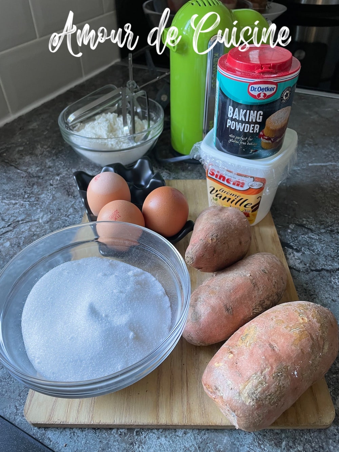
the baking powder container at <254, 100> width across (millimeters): 71
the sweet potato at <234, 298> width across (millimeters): 49
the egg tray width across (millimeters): 90
